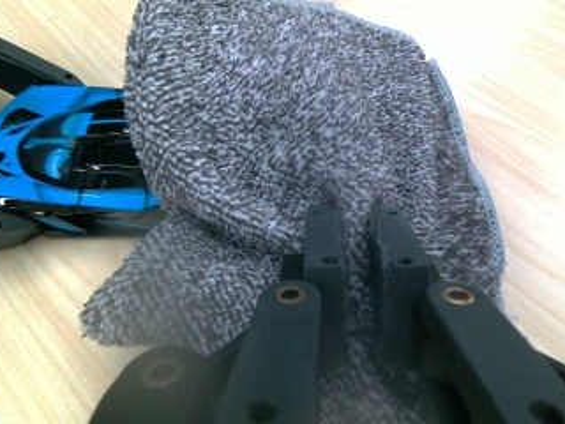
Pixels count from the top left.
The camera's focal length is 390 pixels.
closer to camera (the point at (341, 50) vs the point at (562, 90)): point at (341, 50)
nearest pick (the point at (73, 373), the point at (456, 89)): point at (73, 373)
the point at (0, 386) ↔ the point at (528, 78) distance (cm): 27.6
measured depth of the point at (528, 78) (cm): 20.1
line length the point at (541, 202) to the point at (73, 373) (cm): 20.0
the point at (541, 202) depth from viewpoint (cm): 16.2
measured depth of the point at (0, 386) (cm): 14.0
